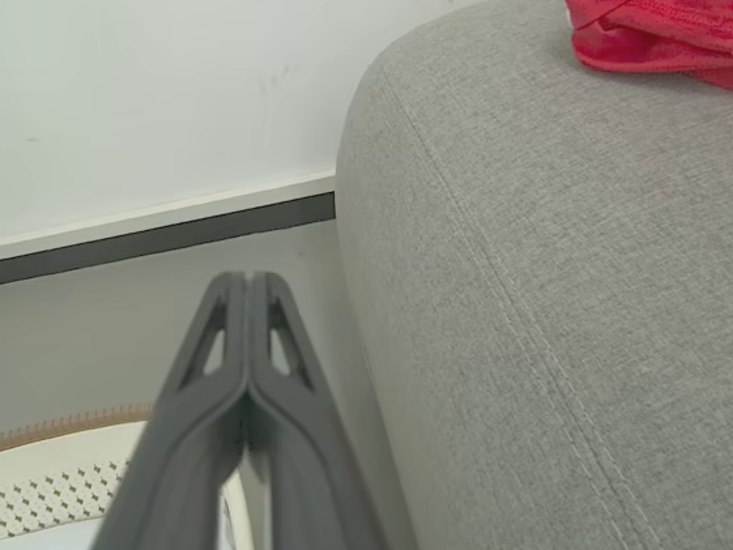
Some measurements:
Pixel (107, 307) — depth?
approx. 75.8 centimeters
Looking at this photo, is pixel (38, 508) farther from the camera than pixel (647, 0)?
yes
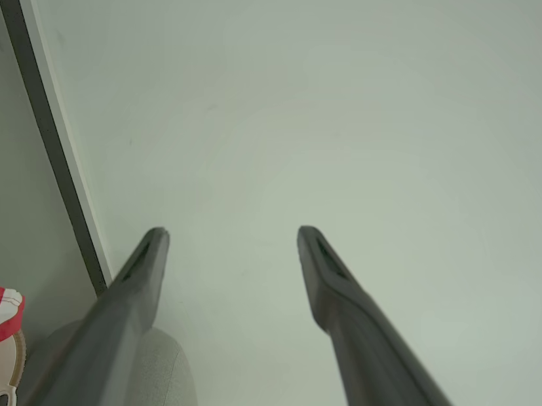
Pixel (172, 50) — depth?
approx. 56.3 centimeters
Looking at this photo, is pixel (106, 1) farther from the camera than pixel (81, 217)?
no
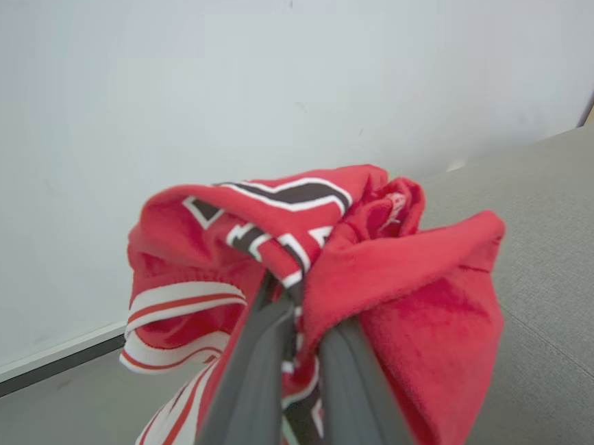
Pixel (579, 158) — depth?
approx. 64.8 centimeters
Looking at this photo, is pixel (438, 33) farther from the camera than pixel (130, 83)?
yes
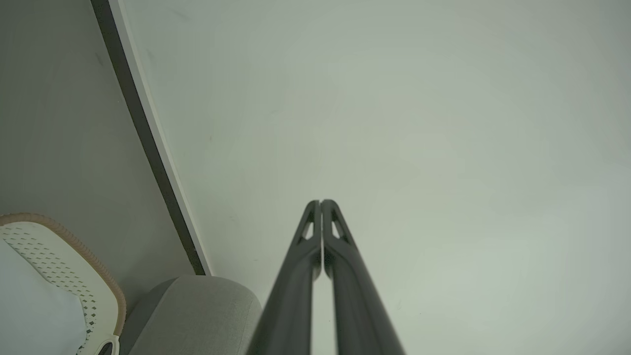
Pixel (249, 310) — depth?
approx. 63.8 centimeters
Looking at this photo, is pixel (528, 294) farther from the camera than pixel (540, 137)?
yes
